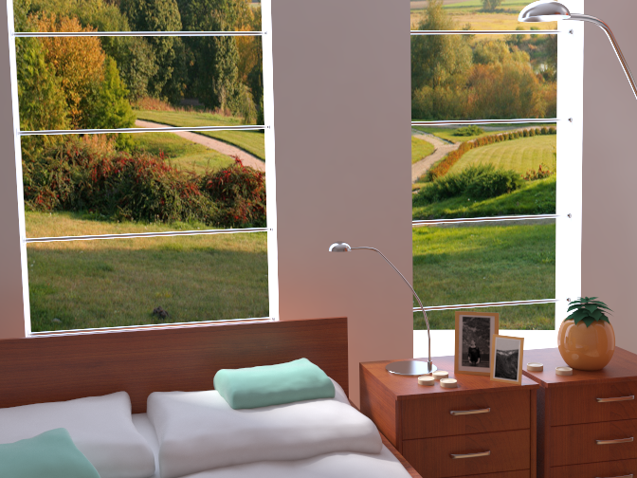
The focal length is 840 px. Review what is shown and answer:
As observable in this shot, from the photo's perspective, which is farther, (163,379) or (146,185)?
(146,185)

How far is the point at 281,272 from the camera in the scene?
3.04 m

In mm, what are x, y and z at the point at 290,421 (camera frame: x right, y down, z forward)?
(-78, 503, 2328)

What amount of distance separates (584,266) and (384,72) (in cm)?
110

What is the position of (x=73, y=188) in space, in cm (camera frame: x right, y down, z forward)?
(-143, -29, 481)

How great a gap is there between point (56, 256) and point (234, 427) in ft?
9.45

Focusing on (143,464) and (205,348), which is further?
(205,348)

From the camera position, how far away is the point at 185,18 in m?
4.88

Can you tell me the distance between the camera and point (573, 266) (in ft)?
11.1

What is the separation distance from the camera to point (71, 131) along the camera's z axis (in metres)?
2.89

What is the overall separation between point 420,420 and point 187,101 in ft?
9.85

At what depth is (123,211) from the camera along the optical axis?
16.1ft

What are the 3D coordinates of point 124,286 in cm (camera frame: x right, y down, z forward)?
(-116, 29, 496)

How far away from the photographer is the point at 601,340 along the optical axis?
2621 mm

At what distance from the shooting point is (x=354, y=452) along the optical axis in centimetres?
228

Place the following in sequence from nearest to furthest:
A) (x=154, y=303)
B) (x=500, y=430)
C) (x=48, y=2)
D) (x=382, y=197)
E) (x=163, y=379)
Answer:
(x=500, y=430) → (x=163, y=379) → (x=382, y=197) → (x=48, y=2) → (x=154, y=303)

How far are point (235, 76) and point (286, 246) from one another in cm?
222

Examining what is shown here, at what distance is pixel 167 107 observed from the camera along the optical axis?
4.92 m

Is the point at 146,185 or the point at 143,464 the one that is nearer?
the point at 143,464

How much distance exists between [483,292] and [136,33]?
119 inches

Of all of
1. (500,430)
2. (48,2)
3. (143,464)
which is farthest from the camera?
(48,2)

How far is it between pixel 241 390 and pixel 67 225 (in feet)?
8.98

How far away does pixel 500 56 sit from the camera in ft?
16.5
